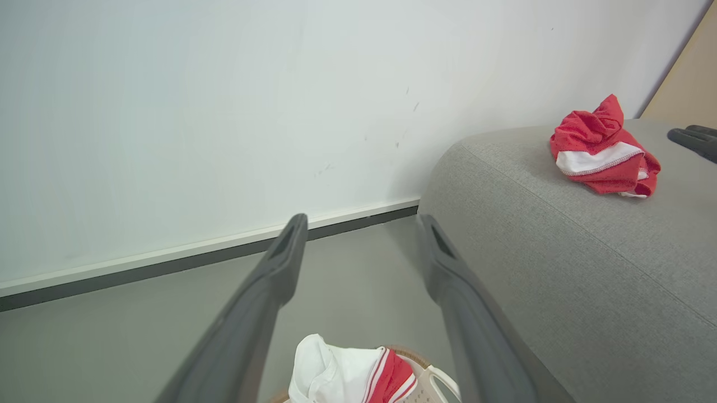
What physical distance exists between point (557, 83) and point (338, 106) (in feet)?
2.293

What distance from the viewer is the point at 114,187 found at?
0.458 metres

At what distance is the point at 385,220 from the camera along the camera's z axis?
819mm

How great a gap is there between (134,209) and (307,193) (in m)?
0.338

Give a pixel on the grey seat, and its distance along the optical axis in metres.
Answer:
(560, 252), 0.399 metres

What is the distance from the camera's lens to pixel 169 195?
19.99 inches

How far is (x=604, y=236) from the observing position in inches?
14.64

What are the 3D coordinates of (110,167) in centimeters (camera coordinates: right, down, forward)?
(-42.2, -7.9, 43.6)

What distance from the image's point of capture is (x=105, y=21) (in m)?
0.333

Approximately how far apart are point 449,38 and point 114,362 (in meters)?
0.886

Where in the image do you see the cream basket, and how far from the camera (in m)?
(432, 384), 0.372 m

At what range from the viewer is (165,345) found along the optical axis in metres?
0.475

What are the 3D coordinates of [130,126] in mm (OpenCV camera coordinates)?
(-368, -140, 417)

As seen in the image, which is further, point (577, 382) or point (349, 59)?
point (349, 59)

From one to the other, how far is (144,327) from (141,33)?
49.6cm

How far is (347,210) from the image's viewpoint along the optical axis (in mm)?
733

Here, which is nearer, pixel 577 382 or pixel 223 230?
pixel 577 382

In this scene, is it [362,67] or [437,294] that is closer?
[437,294]

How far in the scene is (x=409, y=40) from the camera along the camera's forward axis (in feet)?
1.743
